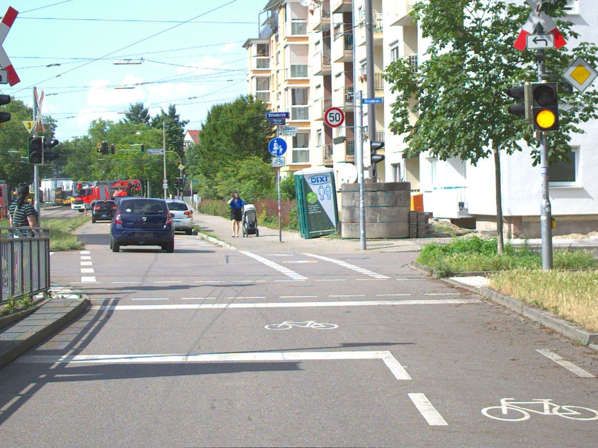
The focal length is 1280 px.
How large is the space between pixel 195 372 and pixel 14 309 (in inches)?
177

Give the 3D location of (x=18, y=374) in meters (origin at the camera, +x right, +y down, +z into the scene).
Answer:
(-2.36, 1.26, 10.70)

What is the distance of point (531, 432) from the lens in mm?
8161

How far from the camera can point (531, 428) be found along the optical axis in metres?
8.25

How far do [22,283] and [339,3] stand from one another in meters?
66.1

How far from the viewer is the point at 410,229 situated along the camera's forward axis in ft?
130

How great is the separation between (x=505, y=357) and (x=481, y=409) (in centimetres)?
275

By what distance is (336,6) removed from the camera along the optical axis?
7899cm

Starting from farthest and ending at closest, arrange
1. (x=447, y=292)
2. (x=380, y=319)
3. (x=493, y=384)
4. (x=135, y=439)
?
(x=447, y=292), (x=380, y=319), (x=493, y=384), (x=135, y=439)

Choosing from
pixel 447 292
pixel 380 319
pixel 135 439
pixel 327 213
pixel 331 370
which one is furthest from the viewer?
pixel 327 213

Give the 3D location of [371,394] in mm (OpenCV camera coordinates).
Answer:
(543, 1274, 9649)

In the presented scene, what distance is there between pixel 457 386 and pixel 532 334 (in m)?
3.51

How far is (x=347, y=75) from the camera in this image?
74.9 metres

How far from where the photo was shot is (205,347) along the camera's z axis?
40.9ft

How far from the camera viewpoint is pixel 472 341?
12.8 m

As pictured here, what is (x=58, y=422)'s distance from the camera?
8464mm

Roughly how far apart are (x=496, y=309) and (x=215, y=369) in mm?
5994

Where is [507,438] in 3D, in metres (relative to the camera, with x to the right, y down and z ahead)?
(1.29, 1.32, 7.96)

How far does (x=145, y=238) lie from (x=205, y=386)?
24561mm

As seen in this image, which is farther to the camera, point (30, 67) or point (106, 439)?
point (30, 67)

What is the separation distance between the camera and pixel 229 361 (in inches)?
454

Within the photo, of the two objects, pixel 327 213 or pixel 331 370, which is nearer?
pixel 331 370

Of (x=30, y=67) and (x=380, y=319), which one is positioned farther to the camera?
(x=30, y=67)
